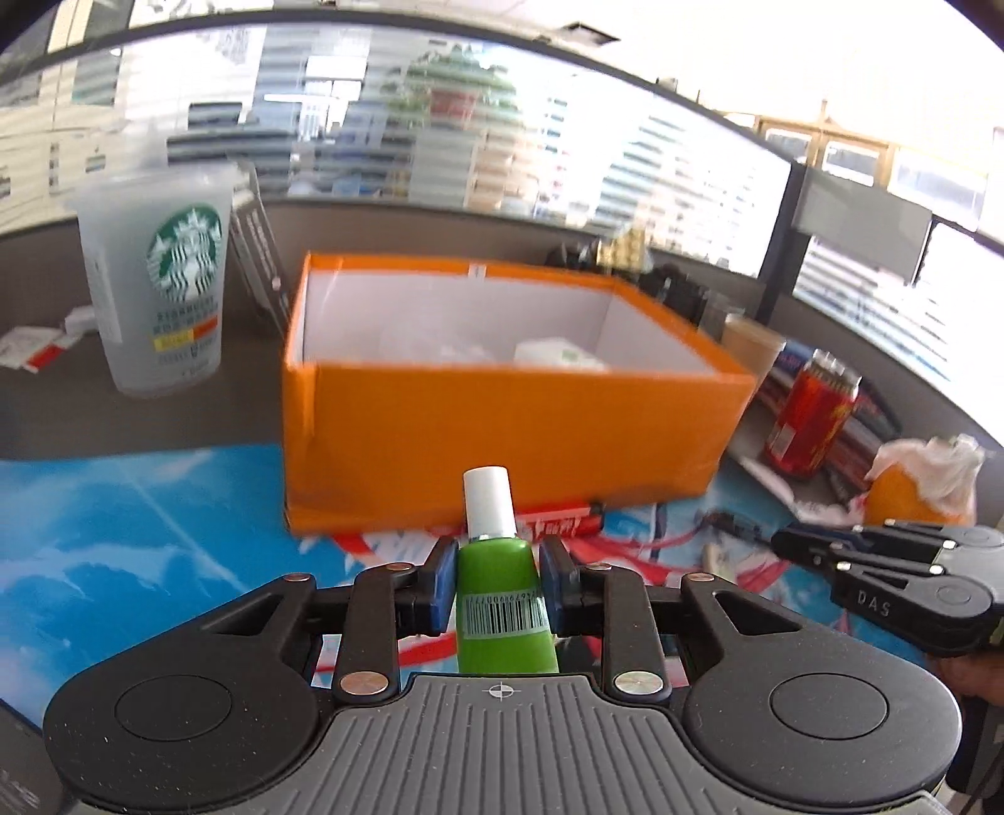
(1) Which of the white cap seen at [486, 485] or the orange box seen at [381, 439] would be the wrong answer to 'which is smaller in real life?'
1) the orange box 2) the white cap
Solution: 1) the orange box
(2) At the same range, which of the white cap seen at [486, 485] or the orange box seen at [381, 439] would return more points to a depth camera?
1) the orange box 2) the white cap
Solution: 1) the orange box
